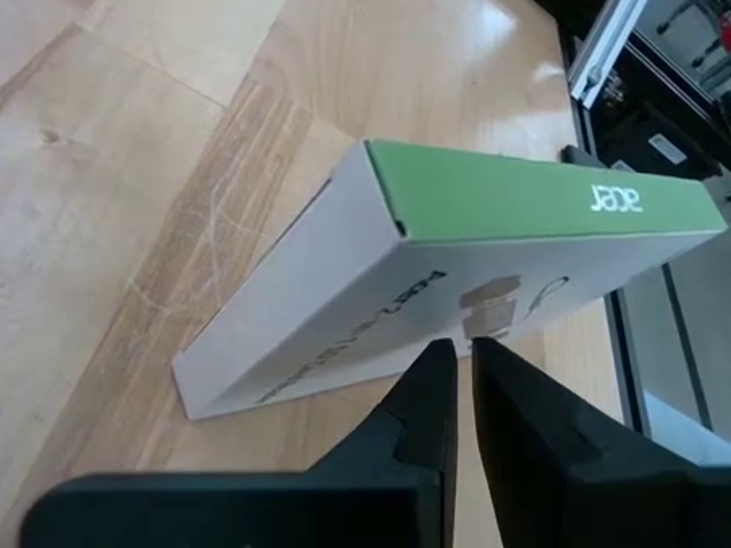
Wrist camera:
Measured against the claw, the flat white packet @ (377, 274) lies left.
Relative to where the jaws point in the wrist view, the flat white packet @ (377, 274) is 29 mm up.
